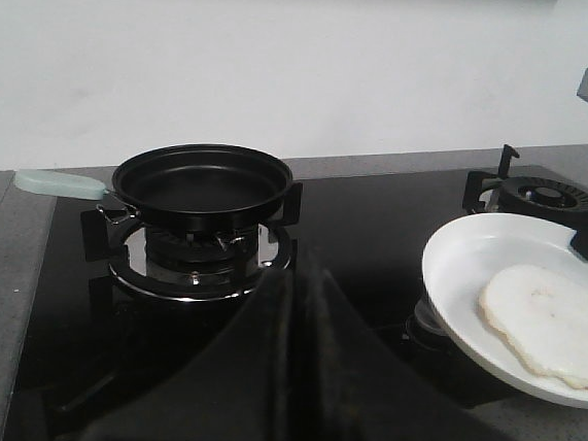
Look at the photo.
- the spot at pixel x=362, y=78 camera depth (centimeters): 78.4
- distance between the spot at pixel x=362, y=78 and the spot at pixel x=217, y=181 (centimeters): 35.8
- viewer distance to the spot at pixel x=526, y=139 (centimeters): 95.1
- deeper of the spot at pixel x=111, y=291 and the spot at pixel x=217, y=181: spot at pixel x=217, y=181
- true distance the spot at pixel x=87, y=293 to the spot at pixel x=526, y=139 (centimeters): 82.9
